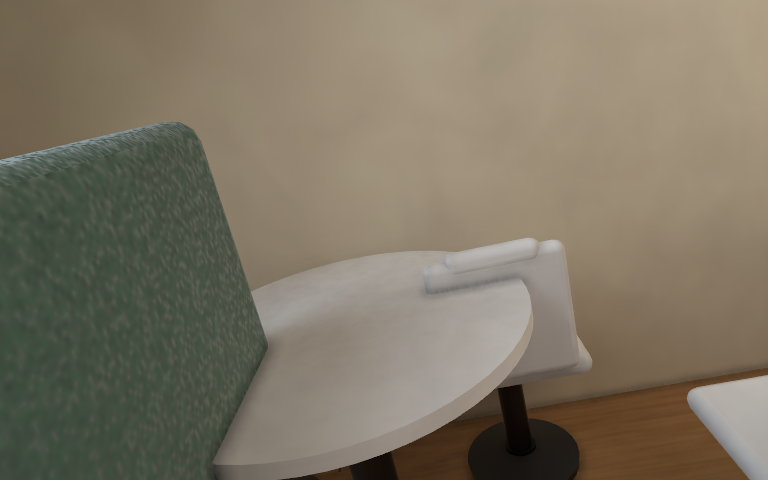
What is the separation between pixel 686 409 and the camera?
1835mm

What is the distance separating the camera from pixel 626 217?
1.791 m

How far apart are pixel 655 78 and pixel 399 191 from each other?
854mm

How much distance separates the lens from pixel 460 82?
5.515 feet

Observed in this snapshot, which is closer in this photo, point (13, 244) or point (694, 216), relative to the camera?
point (13, 244)

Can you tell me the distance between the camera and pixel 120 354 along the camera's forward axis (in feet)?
2.436

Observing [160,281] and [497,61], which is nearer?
[160,281]

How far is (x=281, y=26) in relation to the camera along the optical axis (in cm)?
165.1

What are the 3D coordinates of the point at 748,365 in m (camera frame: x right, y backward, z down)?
(1.298, -1.939, 0.447)

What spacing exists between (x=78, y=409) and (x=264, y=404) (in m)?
0.458

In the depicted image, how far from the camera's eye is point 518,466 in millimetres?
1710

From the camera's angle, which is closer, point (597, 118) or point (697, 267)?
point (597, 118)

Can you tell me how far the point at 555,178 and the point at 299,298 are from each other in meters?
0.900

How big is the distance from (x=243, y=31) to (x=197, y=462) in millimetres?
1271

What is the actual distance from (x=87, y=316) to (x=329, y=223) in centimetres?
117.0

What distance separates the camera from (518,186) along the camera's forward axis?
1.773 m

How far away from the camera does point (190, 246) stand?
3.327 feet

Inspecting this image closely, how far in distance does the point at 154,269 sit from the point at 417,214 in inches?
41.94

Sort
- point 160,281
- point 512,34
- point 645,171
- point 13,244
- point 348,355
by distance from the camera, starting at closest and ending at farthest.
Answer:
point 13,244
point 160,281
point 348,355
point 512,34
point 645,171

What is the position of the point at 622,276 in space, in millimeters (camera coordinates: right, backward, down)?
(813, -1854, 124)

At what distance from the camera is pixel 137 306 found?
80.6 centimetres

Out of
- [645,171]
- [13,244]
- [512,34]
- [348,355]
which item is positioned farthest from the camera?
[645,171]

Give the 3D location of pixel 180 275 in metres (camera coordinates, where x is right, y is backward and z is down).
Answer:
(-0.356, -0.953, 0.062)
